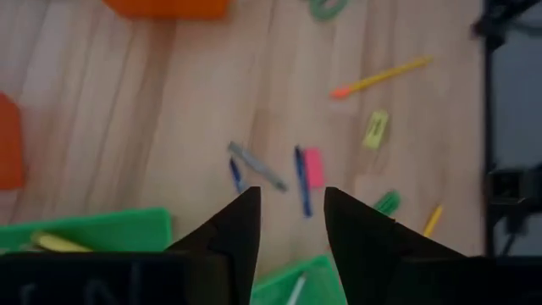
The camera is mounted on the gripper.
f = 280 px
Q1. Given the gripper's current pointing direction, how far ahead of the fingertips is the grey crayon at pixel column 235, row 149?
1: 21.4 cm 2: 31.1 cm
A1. 1

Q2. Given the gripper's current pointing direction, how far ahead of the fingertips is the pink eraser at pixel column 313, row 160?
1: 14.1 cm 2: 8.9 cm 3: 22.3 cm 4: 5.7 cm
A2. 3

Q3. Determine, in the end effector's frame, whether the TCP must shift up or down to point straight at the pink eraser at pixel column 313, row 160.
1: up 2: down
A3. 2

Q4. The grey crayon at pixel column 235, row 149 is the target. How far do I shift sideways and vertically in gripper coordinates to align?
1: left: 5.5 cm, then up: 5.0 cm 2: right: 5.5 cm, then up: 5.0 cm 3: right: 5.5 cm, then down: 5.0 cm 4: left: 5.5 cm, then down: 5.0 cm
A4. 4

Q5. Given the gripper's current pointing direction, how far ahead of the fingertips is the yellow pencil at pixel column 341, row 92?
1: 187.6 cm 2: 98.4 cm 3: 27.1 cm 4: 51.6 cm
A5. 3

